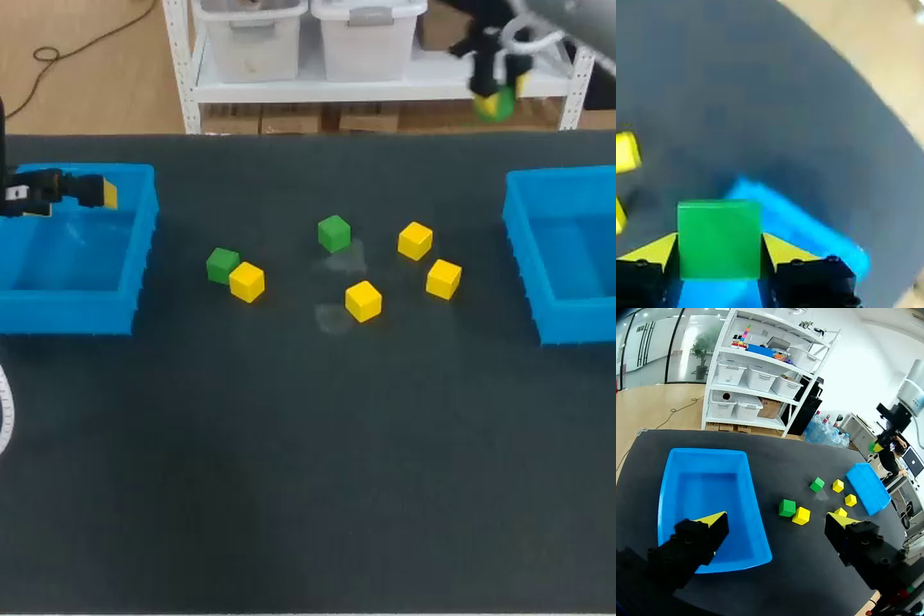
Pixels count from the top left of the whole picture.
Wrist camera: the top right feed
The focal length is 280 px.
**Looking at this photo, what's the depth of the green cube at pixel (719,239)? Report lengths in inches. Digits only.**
4.1

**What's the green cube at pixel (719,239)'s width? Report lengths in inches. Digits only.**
1.3

